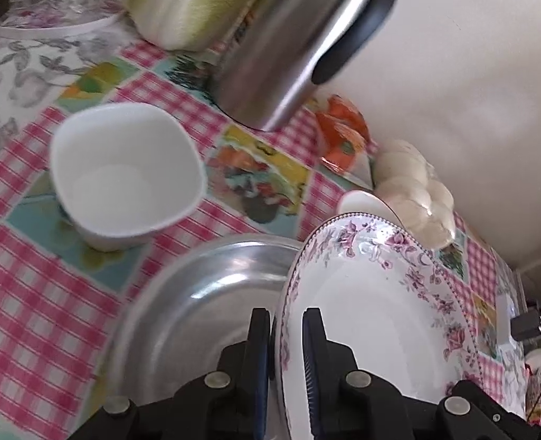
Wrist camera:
Would the spot at (106, 244) be more than 10 centimeters from the camera in this shot? (yes/no)
=> Yes.
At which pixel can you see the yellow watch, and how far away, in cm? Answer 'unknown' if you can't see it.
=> unknown
Give the pixel coordinates of the table. Answer 'unknown' if you can't see it.
=> (20, 295)
Can you see the steel jug? (yes/no)
=> Yes.
Point to the metal basin, then give the depth in cm. Answer 'unknown' if you can't see it.
=> (200, 310), 22 centimeters
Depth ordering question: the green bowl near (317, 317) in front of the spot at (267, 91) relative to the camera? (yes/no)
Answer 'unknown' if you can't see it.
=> unknown
Do you have the white square bowl in sight? (yes/no)
=> Yes.
